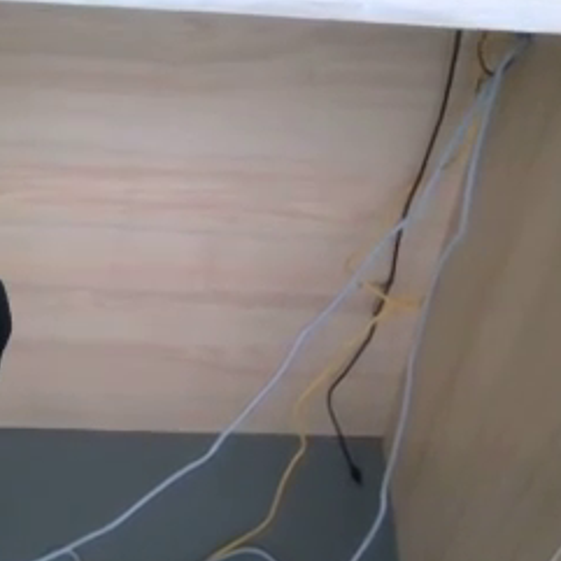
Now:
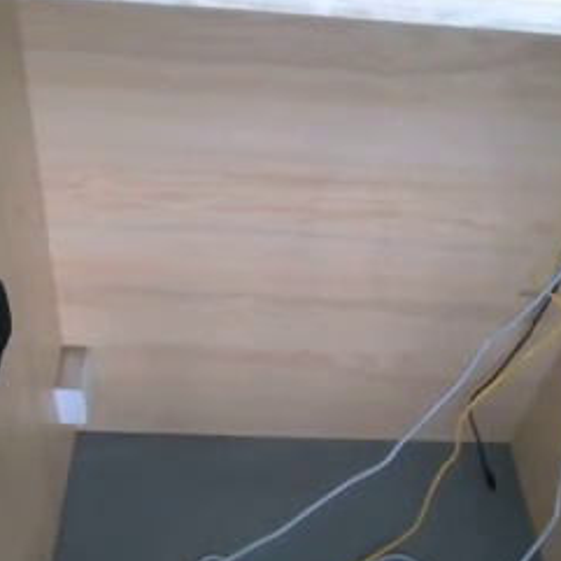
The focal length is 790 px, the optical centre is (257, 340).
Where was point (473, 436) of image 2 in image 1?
[333, 430]
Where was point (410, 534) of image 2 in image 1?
[263, 527]
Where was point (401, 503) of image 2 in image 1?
[261, 497]
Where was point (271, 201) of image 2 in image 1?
[85, 192]
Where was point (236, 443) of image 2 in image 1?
[103, 437]
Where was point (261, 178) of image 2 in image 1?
[70, 169]
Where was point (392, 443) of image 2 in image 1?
[260, 438]
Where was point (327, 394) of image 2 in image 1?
[186, 388]
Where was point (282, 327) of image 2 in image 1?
[126, 319]
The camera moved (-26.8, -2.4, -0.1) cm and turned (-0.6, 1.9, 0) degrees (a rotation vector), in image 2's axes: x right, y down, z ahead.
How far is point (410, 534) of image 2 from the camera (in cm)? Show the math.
In image 1: (263, 527)
Lens distortion: small
With the camera's turn undone = (263, 527) rotated by (0.6, -1.9, 0) degrees = (237, 518)
Shift in x = 237 - 410 = -173 px
Pixels from centre = 237 - 257 = -20 px
Depth = (focal length * move right - pixels from centre * move ahead) / shift = (790 * (-26.8) - (-20) * (-0.1)) / (-173) = (-21172 - 2) / (-173) = -21174 / (-173) = 122.4 cm
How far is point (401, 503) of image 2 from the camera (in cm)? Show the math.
In image 1: (261, 497)
Lens distortion: small
With the camera's turn undone = (261, 497) rotated by (0.6, -1.9, 0) degrees = (235, 488)
Shift in x = 235 - 401 = -166 px
Pixels from centre = 235 - 257 = -22 px
Depth = (focal length * move right - pixels from centre * move ahead) / shift = (790 * (-26.8) - (-22) * (-0.1)) / (-166) = (-21172 - 2.2) / (-166) = -21174.2 / (-166) = 127.6 cm
